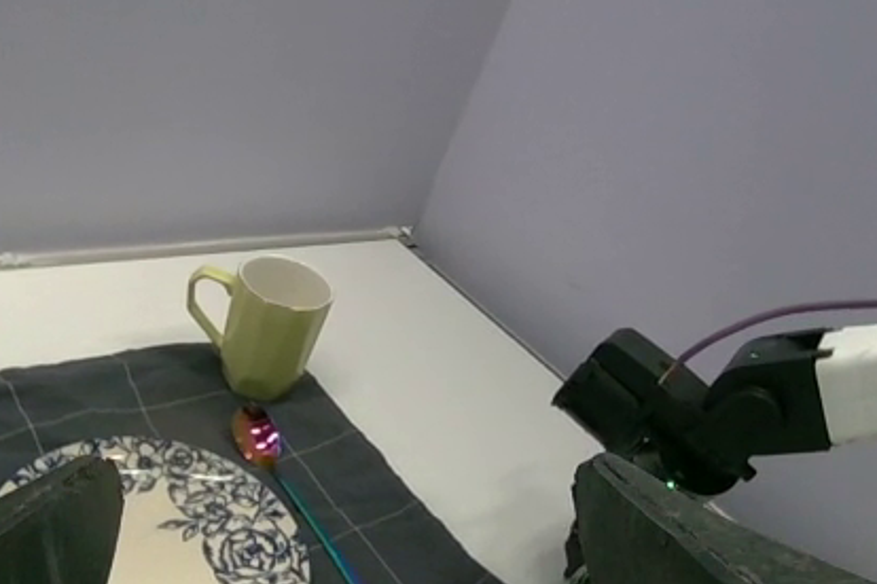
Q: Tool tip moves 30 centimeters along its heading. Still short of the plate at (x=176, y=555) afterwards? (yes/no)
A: no
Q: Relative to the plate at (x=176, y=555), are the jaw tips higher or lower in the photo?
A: higher
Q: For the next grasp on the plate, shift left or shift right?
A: left
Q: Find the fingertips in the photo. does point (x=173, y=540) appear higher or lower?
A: lower
